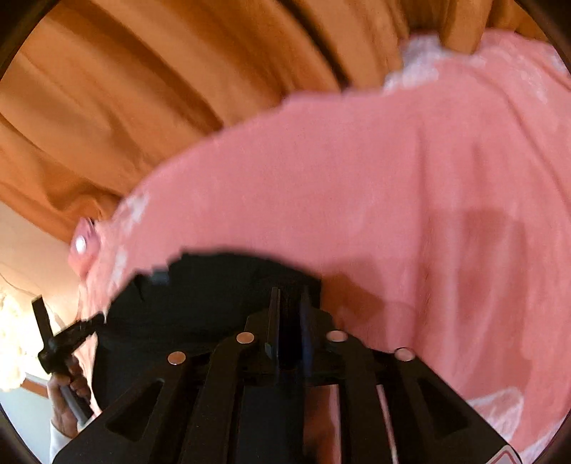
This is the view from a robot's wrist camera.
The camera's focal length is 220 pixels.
Between the surface at [395, 212] and the surface at [396, 339], the more distant from the lens is the surface at [395, 212].
Between the surface at [443, 314] and the surface at [289, 226], the one that lies farther from the camera is the surface at [289, 226].
Along the camera's viewing axis, the surface at [230, 121] is twenty-nine centimetres out.
